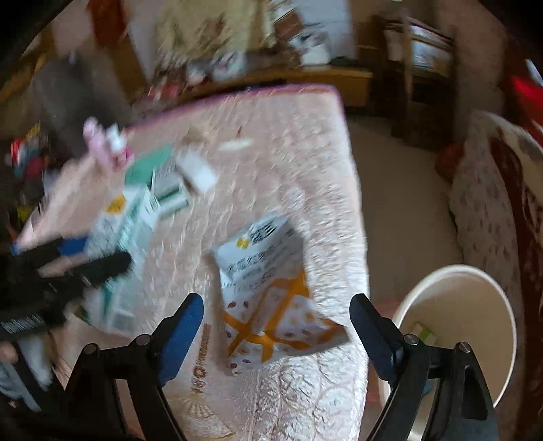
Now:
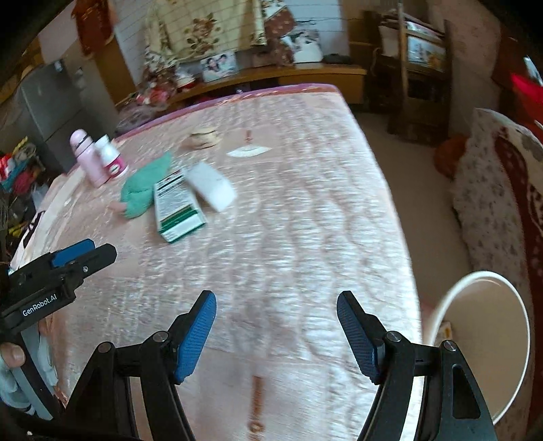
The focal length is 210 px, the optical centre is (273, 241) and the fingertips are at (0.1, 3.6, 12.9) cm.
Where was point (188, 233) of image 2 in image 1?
[174, 210]
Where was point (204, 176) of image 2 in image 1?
[192, 163]
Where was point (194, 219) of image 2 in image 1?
[180, 199]
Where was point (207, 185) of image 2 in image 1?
[192, 170]
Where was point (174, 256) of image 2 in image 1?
[161, 228]
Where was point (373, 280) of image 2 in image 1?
[320, 251]
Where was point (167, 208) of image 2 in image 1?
[160, 190]
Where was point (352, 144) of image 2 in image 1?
[329, 138]
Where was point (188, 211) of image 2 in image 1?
[176, 192]
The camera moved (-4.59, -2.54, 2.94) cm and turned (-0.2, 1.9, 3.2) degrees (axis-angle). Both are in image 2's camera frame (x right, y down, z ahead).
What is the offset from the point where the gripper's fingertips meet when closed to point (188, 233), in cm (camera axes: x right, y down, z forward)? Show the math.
Same point in image 1: (174, 210)
Lens distortion: too large to triangulate
Estimated depth: about 22.1 cm
Right of the camera: about -9.5 cm
Down from the camera: about -0.8 cm
From the fingertips = (right, down, depth) - fingertips = (-9.5, -0.8, 22.1) - (0.1, 3.6, 12.9) = (-9.6, -4.4, 9.2) cm
Would the fingertips close on that exact spot? no
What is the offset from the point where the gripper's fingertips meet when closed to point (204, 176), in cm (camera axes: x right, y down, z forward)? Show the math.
Same point in image 1: (192, 163)
Lens distortion: too large to triangulate
Estimated depth: about 21.2 cm
Right of the camera: about -7.5 cm
Down from the camera: about -7.0 cm
From the fingertips = (right, down, depth) - fingertips = (-7.5, -7.0, 21.2) - (0.1, 3.6, 12.9) = (-7.6, -10.6, 8.3) cm
Would the fingertips close on that exact spot? no
